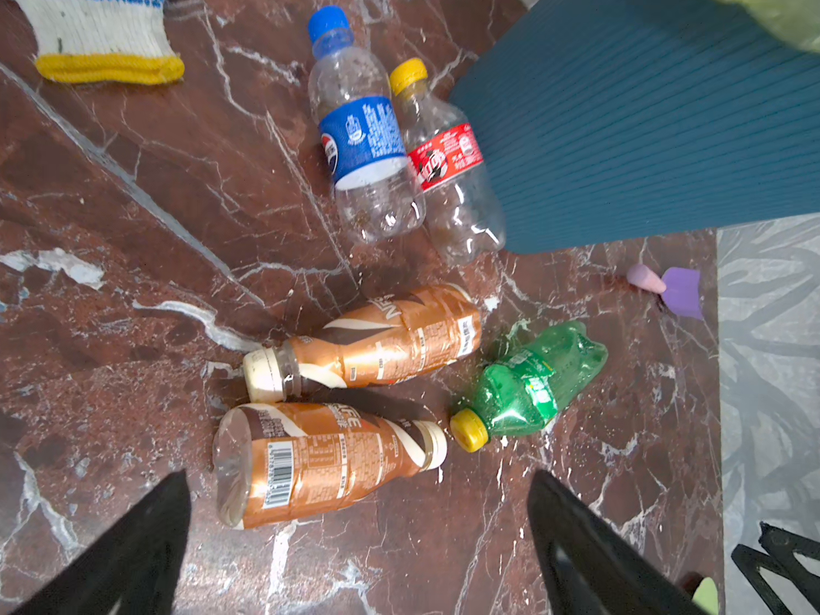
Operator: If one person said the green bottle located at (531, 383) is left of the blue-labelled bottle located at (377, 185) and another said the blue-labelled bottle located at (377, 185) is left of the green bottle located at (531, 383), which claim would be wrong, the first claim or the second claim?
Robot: the first claim
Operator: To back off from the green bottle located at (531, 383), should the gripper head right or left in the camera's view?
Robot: left
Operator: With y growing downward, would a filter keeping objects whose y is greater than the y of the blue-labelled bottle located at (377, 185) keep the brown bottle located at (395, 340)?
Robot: yes
